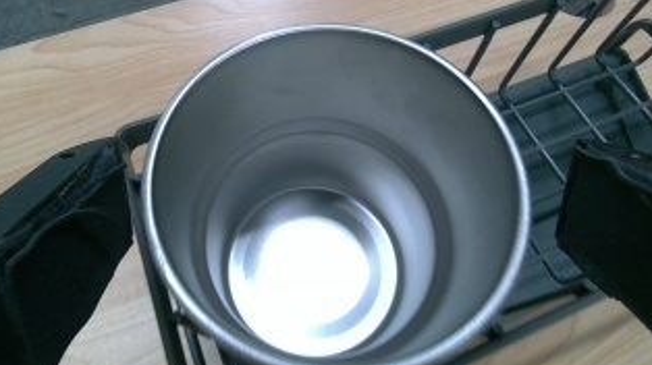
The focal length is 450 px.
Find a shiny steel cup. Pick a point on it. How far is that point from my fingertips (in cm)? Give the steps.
Where the fingertips would meet: pixel (337, 155), depth ≈ 11.2 cm
Shiny steel cup: pixel (335, 125), depth ≈ 12.5 cm
Forward = object depth - fingertip depth = 12.5 - 11.2 = 1.3 cm
Right of the fingertips ≈ 0.1 cm
Down from the fingertips ≈ -0.8 cm
Straight-line distance = √(forward² + right² + down²) = √(1.3² + 0.1² + (-0.8)²) = 1.5 cm
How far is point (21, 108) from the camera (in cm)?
25.2
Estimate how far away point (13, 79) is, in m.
0.26
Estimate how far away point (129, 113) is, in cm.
25.2
